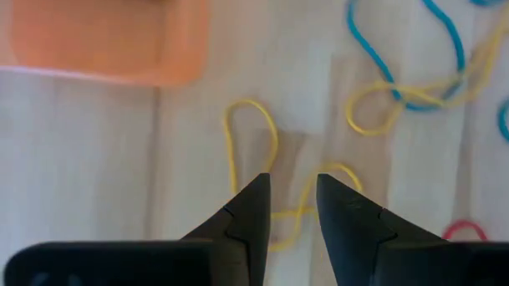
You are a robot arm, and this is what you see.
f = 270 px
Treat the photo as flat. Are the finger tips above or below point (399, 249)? Above.
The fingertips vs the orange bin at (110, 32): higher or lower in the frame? Lower.
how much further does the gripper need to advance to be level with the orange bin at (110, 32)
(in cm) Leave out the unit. 6.7
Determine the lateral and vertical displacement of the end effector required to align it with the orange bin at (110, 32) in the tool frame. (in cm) 10.1 left / 6.0 up
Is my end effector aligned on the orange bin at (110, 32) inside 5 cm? No.
